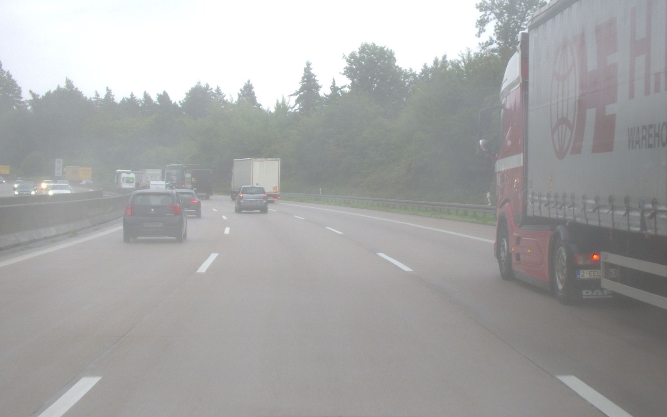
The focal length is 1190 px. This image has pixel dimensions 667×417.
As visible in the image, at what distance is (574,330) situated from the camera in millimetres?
14035

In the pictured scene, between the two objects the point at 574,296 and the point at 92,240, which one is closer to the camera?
the point at 574,296

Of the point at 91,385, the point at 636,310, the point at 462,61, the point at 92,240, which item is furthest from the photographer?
the point at 462,61

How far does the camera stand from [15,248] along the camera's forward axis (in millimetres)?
27891

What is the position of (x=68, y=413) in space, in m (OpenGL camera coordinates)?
(-1.78, -1.40, -8.04)

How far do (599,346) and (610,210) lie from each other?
9.70 feet

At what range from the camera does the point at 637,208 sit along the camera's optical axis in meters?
12.1

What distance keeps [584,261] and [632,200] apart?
199cm

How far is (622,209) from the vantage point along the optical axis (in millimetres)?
12662

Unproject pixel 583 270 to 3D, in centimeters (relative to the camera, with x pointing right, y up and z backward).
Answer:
(312, -81, -1474)

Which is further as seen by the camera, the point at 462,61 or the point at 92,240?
the point at 462,61

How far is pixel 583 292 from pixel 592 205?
3.39 ft

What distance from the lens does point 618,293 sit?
554 inches

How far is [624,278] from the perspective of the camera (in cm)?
1398

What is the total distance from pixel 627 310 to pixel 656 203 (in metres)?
2.88

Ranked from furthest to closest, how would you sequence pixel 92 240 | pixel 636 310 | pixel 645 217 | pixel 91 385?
pixel 92 240 → pixel 636 310 → pixel 645 217 → pixel 91 385

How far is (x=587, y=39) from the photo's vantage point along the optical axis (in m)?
14.7

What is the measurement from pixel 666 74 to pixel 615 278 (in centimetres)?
339

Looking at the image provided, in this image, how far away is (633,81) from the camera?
40.4ft

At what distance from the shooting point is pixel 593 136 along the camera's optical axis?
1424 cm

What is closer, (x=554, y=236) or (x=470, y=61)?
(x=554, y=236)

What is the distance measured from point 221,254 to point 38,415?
18.1m

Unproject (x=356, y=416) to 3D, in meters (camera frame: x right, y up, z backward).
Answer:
(0.17, -1.40, -7.91)
